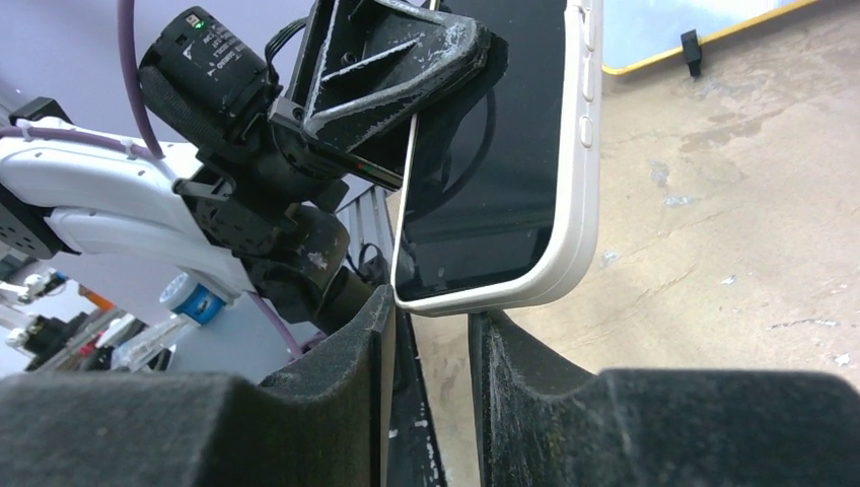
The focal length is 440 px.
what's the side-to-side gap from the fingers to the phone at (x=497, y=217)
Measure in cm. Right by 1.6 cm
Give the depth of the phone relative to the camera. Measure in cm. 10.9 cm
